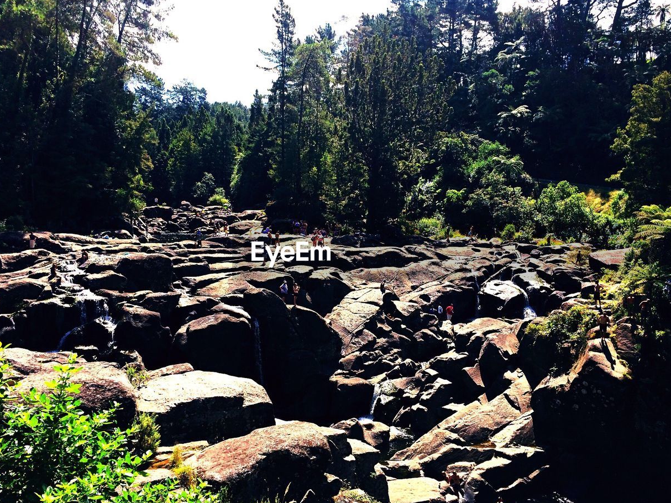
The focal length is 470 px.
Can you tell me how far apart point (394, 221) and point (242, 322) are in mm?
30443

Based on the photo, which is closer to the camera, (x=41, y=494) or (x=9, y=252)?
(x=41, y=494)

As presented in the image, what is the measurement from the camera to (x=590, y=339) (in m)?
17.5

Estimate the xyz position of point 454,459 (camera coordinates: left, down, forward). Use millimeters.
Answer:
(-4026, 7062, 16032)

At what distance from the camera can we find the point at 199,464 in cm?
884

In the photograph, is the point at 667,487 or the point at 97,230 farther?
the point at 97,230

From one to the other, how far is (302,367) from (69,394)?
492 inches

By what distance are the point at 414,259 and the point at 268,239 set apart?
11.0 metres

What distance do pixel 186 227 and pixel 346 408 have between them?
43.9 m

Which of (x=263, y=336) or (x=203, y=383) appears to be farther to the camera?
(x=263, y=336)

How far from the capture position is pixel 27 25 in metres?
39.8

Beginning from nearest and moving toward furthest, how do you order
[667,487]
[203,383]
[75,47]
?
[203,383], [667,487], [75,47]

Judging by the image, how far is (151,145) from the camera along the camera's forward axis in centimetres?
7835

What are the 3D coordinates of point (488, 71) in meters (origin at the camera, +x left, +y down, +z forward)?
(-23.92, -28.05, 73.51)

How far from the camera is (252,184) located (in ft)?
228

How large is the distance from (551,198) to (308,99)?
32529 millimetres

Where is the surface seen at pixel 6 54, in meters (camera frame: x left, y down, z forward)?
(27.60, -16.53, 39.80)

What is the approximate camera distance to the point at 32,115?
120 ft

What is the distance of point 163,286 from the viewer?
2222 centimetres

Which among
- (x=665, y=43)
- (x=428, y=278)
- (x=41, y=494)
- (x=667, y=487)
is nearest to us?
(x=41, y=494)

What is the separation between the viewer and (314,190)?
176 ft

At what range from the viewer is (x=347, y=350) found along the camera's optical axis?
23.3 metres

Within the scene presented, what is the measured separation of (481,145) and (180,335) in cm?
5168
